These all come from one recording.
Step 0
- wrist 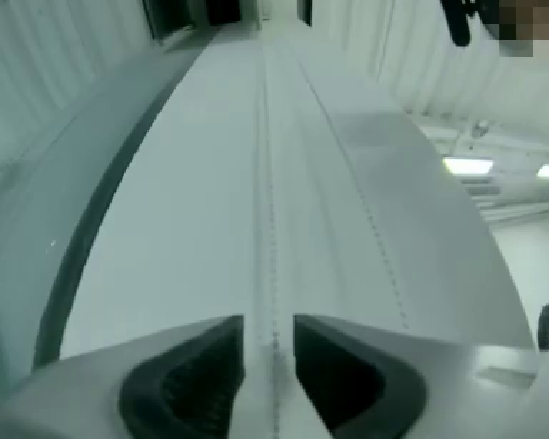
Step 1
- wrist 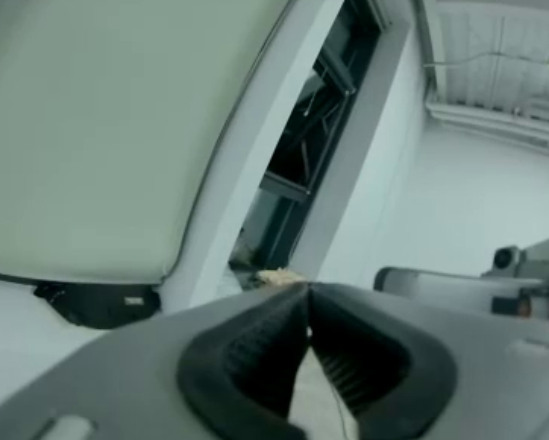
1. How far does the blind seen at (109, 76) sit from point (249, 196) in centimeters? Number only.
49.9
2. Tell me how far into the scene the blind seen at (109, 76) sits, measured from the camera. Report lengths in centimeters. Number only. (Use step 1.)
42.2
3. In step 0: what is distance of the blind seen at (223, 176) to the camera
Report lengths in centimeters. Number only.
17.3
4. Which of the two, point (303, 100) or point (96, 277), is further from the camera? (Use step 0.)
point (303, 100)
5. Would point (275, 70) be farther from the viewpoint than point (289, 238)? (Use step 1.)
no
